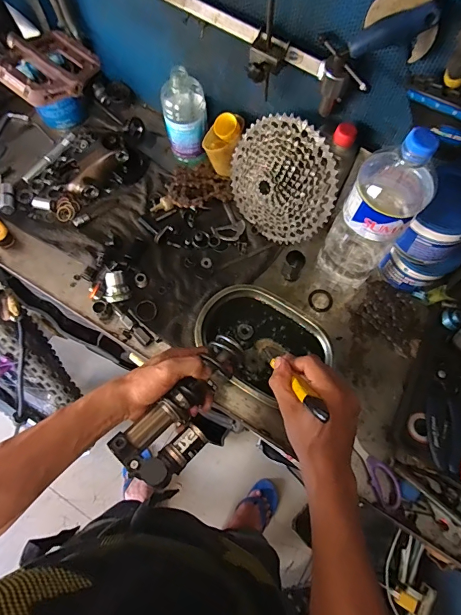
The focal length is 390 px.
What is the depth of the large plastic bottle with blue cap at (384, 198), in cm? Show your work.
Edge pixels: (435, 135), (323, 270)
Actual size ~ 24.1 cm
Size in the image = sqrt((435 - 323)**2 + (270 - 135)**2) = 175 px
Distance from the camera = focal length * actual size / size in the image = 390 * 24.1 / 175 = 53.7 cm
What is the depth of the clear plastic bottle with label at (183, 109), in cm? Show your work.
Edge pixels: (177, 65), (193, 164)
Actual size ~ 17.8 cm
Size in the image = sqrt((193 - 177)**2 + (164 - 65)**2) = 100 px
Distance from the camera = focal length * actual size / size in the image = 390 * 17.8 / 100 = 69.4 cm
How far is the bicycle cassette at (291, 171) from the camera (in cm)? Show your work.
Edge pixels: (284, 114), (284, 244)
Actual size ~ 21.0 cm
Size in the image = 244 - 114 = 130 px
Distance from the camera = focal length * actual size / size in the image = 390 * 21.0 / 130 = 63.0 cm
